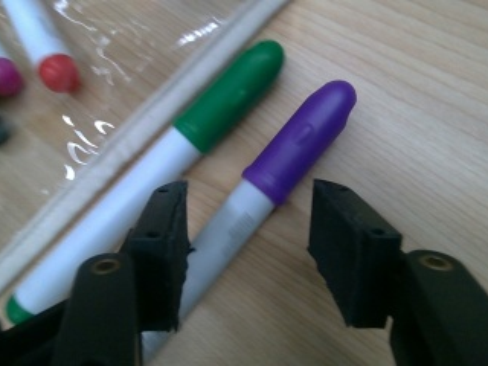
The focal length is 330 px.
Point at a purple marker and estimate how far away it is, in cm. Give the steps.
Pixel: (313, 127)
Endpoints: (241, 181), (274, 208)
Span in pixels = √((274 − 241)² + (208 − 181)²) = 43 px
Physical span ≈ 1.4 cm
Distance = focal length × physical span / span in pixels = 330 × 1.4 / 43 = 10.7 cm
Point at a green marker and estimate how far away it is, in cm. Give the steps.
Pixel: (221, 105)
Endpoints: (11, 319), (279, 46)
Span in pixels = √((279 − 11)² + (319 − 46)²) = 383 px
Physical span ≈ 13.4 cm
Distance = focal length × physical span / span in pixels = 330 × 13.4 / 383 = 11.5 cm
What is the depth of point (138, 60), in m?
0.139
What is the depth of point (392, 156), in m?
0.117
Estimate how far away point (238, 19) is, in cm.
13.1
